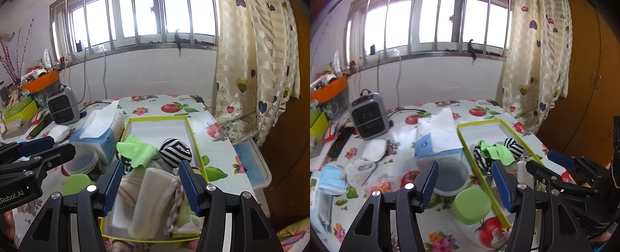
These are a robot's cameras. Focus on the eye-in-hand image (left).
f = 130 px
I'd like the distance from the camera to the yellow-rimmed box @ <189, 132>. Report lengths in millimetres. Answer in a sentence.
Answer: The camera sees the yellow-rimmed box @ <189, 132> at a depth of 287 millimetres.
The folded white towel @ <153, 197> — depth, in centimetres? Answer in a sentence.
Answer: Looking through the camera, the folded white towel @ <153, 197> is about 14.4 centimetres away.
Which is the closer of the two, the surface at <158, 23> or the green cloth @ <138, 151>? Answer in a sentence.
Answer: Comparing the surface at <158, 23> and the green cloth @ <138, 151>, the smaller distance from the camera belongs to the green cloth @ <138, 151>.
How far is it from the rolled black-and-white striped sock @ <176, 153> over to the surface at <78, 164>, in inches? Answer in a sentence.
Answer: The rolled black-and-white striped sock @ <176, 153> and the surface at <78, 164> sit about 6.6 inches from each other.
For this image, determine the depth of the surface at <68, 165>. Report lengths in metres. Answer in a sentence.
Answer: The surface at <68, 165> appears at a camera distance of 0.175 metres.
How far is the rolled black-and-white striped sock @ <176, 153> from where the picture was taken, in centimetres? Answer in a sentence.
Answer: In camera coordinates, the rolled black-and-white striped sock @ <176, 153> has a depth of 21.3 centimetres.
